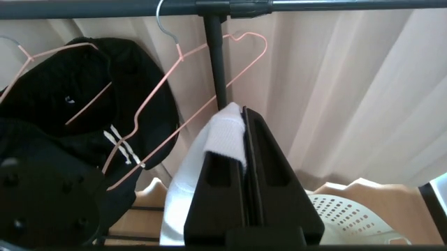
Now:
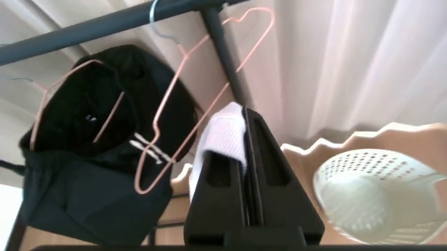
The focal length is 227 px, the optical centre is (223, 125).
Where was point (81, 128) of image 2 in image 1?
[56, 107]
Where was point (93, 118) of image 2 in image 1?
[72, 101]
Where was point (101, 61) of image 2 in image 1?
[97, 46]
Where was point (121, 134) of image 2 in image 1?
[95, 125]
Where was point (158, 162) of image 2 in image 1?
[128, 161]
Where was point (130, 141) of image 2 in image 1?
[104, 132]
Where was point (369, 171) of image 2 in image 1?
[333, 219]
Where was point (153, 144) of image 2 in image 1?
[126, 141]
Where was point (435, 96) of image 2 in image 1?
[401, 159]
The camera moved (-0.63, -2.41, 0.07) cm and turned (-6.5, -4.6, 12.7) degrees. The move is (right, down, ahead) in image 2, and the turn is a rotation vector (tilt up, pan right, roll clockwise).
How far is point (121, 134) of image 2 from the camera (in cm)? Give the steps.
Same point in image 1: (95, 125)
Lens distortion: small
Without the rotation = (95, 125) rotated by (6.5, 4.6, -12.7) degrees = (118, 125)
Disparity in y = 125 − 134 = -9 px, too small to triangulate
Estimated depth ≈ 52.2 cm
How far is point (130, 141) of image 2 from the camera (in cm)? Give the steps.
Same point in image 1: (104, 132)
Lens distortion: small
Without the rotation = (104, 132) rotated by (6.5, 4.6, -12.7) degrees = (128, 130)
Disparity in y = 130 − 141 = -11 px
Pixels from centre = 130 − 125 = 5 px
Depth = (focal length × move down − pixels from centre × move ahead) / disparity = (227 × (-2.41) − 5 × 0.07) / (-11) = (-547.07 − 0.35) / (-11) = -547.42 / (-11) = 49.8 cm
